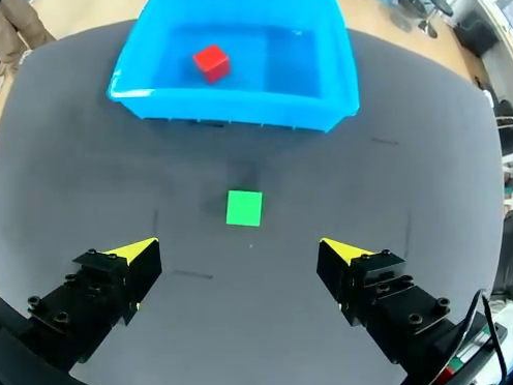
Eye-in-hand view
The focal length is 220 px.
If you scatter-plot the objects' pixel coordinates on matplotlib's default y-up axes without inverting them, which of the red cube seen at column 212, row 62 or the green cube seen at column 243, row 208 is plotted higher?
The green cube.
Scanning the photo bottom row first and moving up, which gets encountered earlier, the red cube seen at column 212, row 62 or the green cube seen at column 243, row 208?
The green cube.
